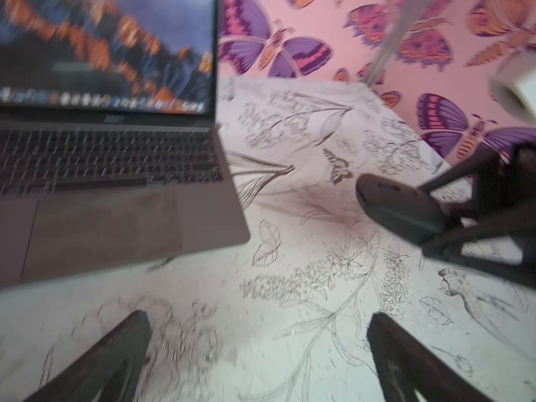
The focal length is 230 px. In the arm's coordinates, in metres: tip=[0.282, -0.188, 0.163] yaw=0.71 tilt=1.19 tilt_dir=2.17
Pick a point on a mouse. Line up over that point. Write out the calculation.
Mouse: pixel (398, 209)
Going straight down, the gripper lands at: (213, 367)
Error right in the picture ≈ 0.112 m
Error up in the picture ≈ 0.084 m
Picture right, in the arm's axes = (cos(yaw), sin(yaw)) = (cos(0.71), sin(0.71)) = (0.758, 0.652)
Picture up, in the arm's axes = (-sin(yaw), cos(yaw)) = (-0.652, 0.758)
Move = error right × picture right + error up × picture up = 0.112 × (0.758, 0.652) + 0.084 × (-0.652, 0.758) = (0.030, 0.137) m
Target = tip + move = (0.282, -0.188) + (0.030, 0.137) = (0.312, -0.051) m
Length of the move = √(0.030² + 0.137²) = 0.140 m
Lined up before the move (within 0.02 m)? 0.140 ≥ 0.02, so no
